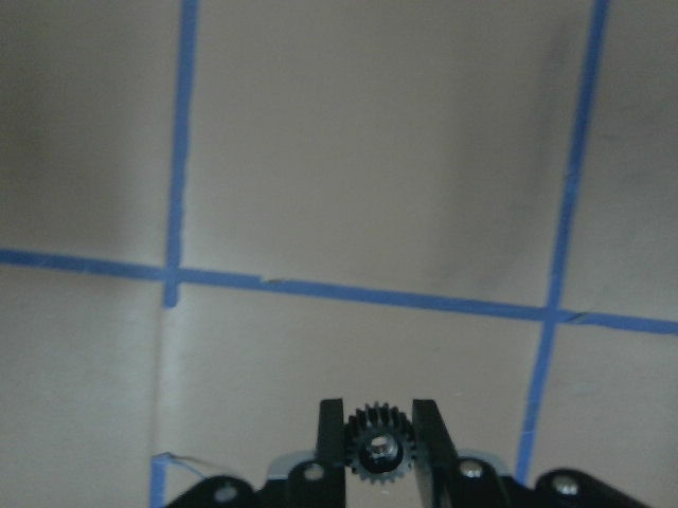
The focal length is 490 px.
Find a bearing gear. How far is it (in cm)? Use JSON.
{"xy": [379, 434], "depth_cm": 13.5}
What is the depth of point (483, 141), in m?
0.282
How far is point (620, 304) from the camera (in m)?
0.304
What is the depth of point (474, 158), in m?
0.283
